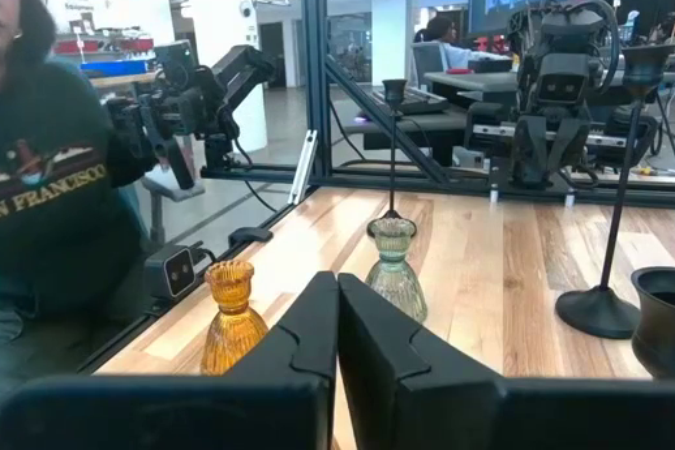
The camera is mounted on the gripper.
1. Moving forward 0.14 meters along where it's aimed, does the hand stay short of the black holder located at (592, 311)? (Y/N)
Y.
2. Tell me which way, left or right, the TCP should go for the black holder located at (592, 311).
Right.
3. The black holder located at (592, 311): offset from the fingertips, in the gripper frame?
Right: 0.256 meters; down: 0.157 meters; forward: 0.234 meters.
